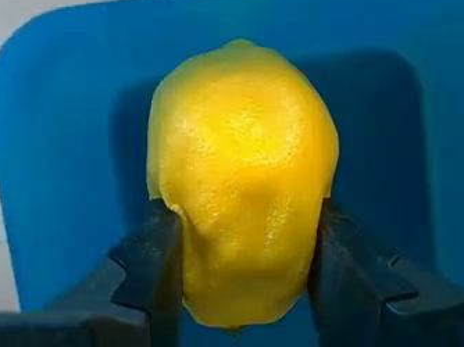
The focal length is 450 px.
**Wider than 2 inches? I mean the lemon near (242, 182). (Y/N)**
N.

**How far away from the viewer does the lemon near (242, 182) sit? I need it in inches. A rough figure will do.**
4 inches.

